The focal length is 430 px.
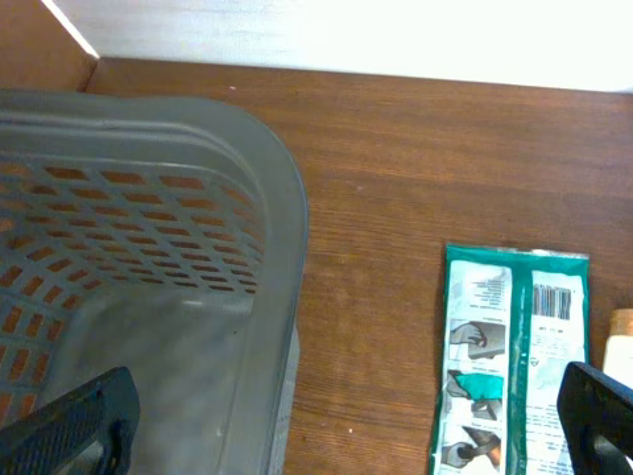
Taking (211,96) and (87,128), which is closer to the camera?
(87,128)

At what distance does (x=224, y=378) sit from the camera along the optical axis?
43.3 centimetres

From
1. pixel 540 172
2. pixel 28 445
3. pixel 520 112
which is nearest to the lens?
pixel 28 445

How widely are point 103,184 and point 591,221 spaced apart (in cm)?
46.4

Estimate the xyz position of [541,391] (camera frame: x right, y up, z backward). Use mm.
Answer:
(207, -142, -376)

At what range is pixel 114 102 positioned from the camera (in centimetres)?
20.7

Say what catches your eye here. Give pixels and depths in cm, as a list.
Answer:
- grey basket [165,157]: 21.5 cm

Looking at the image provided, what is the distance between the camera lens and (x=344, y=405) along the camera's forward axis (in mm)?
410

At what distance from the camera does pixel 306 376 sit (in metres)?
0.425

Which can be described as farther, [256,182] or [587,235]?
[587,235]

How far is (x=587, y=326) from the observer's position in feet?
1.280

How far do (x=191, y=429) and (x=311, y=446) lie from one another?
0.384 feet

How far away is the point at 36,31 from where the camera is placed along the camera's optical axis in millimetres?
550

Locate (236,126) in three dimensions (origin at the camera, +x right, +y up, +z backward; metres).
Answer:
(-0.034, 0.048, -0.189)

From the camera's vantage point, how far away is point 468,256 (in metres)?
0.437

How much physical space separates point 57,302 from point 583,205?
56.2cm

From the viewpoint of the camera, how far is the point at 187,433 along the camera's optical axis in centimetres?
41.8

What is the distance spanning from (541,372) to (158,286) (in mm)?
393
